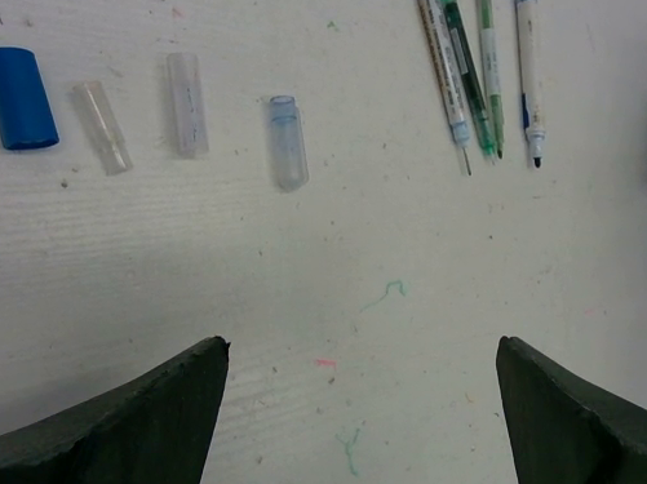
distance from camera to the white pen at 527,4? 38.7 cm
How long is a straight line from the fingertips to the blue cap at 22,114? 13.8 cm
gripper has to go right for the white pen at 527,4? Yes
